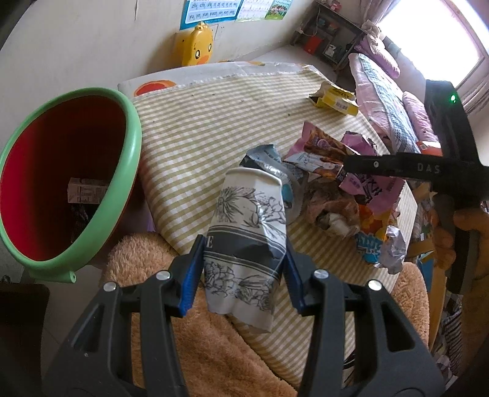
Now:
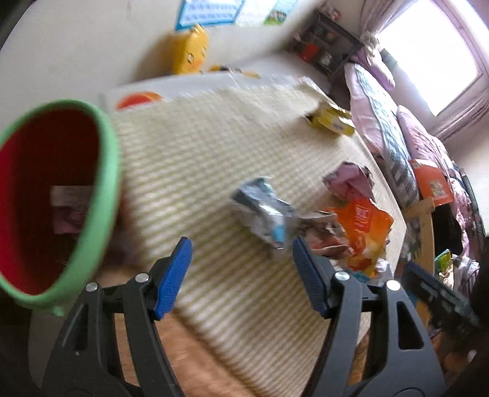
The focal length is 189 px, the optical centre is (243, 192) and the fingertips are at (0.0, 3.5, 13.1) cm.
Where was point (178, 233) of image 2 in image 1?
[197, 194]
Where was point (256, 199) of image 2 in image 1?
[264, 163]
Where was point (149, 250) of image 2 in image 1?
[169, 209]
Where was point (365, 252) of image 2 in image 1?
[375, 215]
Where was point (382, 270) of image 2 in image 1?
[394, 236]
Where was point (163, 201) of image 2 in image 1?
[182, 167]
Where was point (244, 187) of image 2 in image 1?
[252, 154]
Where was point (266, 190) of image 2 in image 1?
[273, 155]
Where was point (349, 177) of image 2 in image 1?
[353, 145]
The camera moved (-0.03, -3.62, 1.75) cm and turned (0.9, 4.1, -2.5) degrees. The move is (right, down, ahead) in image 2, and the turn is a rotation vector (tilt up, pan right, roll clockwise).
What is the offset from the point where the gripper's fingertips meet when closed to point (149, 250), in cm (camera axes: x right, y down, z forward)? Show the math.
In image 1: (169, 209)
Lens distortion: too large to triangulate
Depth ≈ 15.0 cm
Right of the camera ≈ -8.5 cm
Down from the camera ≈ 5.3 cm
From the fingertips = (right, down, depth) − fingertips = (-8.5, 5.3, 15.0) − (0.0, 3.5, 13.1) = (-8.5, 1.8, 1.9) cm
Between the fingers? no
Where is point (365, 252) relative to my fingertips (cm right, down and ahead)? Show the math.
In image 1: (375, 215)
Lens distortion: too large to triangulate
Depth ≈ 18.8 cm
Right of the camera ≈ 15.1 cm
Down from the camera ≈ 7.5 cm
From the fingertips = (right, down, depth) − fingertips = (15.1, 7.5, 18.8) − (0.0, 3.5, 13.1) = (15.1, 4.0, 5.7) cm
Between the fingers? no
